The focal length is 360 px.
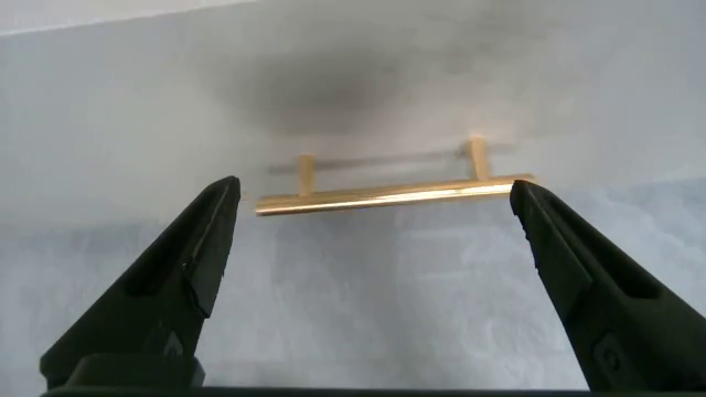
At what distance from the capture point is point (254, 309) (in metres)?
0.635

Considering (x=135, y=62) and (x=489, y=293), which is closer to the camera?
(x=135, y=62)

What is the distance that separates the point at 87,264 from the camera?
712 mm

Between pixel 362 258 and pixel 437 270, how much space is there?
13.0cm

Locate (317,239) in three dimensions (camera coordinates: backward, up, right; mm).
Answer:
(-656, -78, -61)

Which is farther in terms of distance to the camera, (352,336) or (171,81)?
(352,336)

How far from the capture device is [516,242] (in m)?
0.616

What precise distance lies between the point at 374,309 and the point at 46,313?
0.631 metres

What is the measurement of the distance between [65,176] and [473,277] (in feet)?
1.896

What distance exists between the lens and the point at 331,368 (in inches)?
23.16

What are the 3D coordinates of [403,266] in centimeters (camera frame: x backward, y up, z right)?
(-62.5, -12.1, 9.0)

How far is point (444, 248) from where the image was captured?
0.626m

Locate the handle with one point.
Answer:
(393, 197)

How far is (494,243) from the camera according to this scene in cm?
61.9

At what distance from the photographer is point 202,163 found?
369mm

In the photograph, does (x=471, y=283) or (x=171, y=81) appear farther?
(x=471, y=283)

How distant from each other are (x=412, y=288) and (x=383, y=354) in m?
0.116

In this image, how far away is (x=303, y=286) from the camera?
635 millimetres
